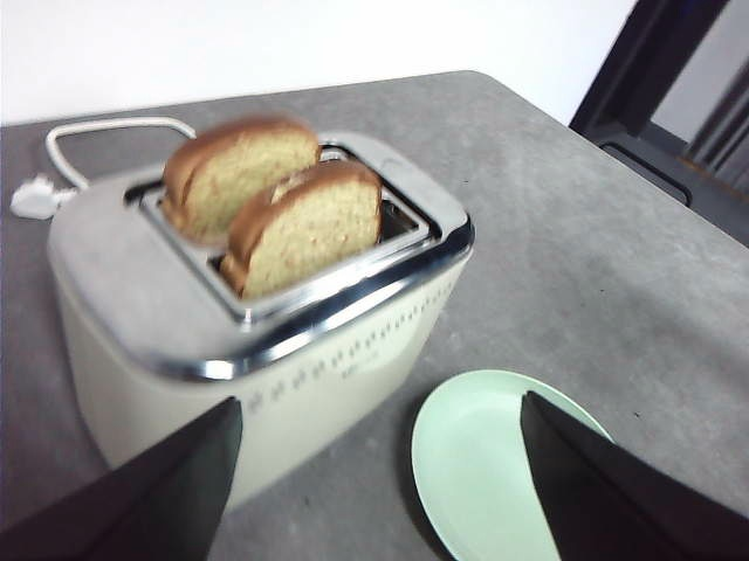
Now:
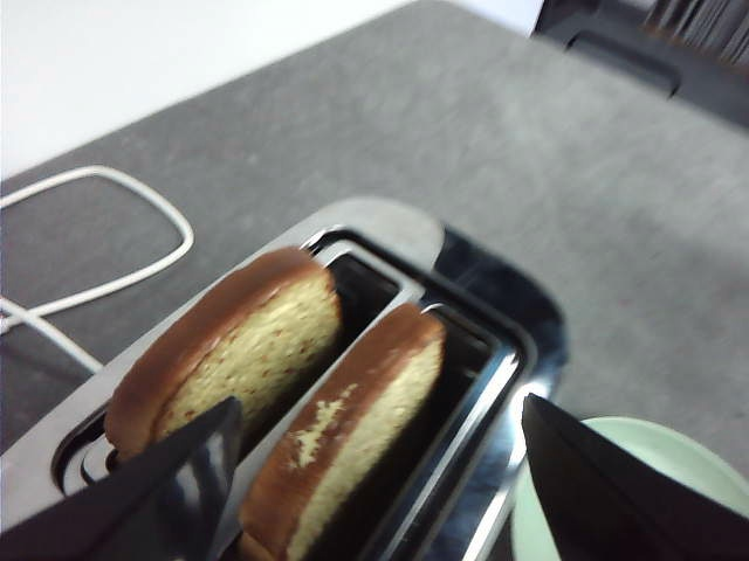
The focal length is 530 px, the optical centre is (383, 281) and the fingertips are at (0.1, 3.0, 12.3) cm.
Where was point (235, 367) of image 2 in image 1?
[248, 169]
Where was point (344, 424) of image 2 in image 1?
[302, 188]
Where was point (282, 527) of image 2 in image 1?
[251, 233]
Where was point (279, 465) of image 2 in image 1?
[259, 200]
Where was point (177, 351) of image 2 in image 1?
[215, 135]
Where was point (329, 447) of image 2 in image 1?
[289, 197]
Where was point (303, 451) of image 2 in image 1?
[274, 197]
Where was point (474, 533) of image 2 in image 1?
[367, 298]
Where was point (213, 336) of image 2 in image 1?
[239, 132]
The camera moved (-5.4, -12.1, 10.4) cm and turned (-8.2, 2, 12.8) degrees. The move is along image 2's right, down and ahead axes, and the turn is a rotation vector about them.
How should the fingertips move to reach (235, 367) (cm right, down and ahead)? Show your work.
Match in image 1: (248, 169)
Lens distortion: small
Corrected for the turn = (248, 169) rotated by (8.2, -2, -12.8) degrees = (191, 123)
Shift in y = 123 - 367 = -244 px
Pixels from centre = 123 - 281 = -158 px
Depth = (focal length * move down - pixels from centre * move ahead) / shift = (530 * (-12.1) - (-158) * 10.4) / (-244) = (-6413 - (-1643.2)) / (-244) = -4769.8 / (-244) = 19.5 cm
Right of the camera = (x - centre x) * depth / focal length = (235 - 383) * 19.5 / 530 = -5.4 cm
Down from the camera = (y - centre y) * depth / focal length = (367 - 281) * 19.5 / 530 = 3.2 cm
Offset = (right, down, depth) - fingertips = (-5.4, 3.2, 19.5) - (0.1, 3.0, 12.3) = (-5.5, 0.2, 7.2) cm
Is that point where the fingertips would close? no
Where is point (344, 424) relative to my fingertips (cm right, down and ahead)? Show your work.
Match in image 1: (302, 188)
Lens distortion: small
Corrected for the turn = (302, 188) rotated by (8.2, -2, -12.8) degrees = (252, 131)
Shift in y = 131 - 424 = -293 px
Pixels from centre = 131 - 281 = -150 px
Depth = (focal length * move down - pixels from centre * move ahead) / shift = (530 * (-12.1) - (-150) * 10.4) / (-293) = (-6413 - (-1560)) / (-293) = -4853 / (-293) = 16.6 cm
Right of the camera = (x - centre x) * depth / focal length = (344 - 383) * 16.6 / 530 = -1.2 cm
Down from the camera = (y - centre y) * depth / focal length = (424 - 281) * 16.6 / 530 = 4.5 cm
Offset = (right, down, depth) - fingertips = (-1.2, 4.5, 16.6) - (0.1, 3.0, 12.3) = (-1.3, 1.5, 4.3) cm
Is that point where the fingertips would close? no
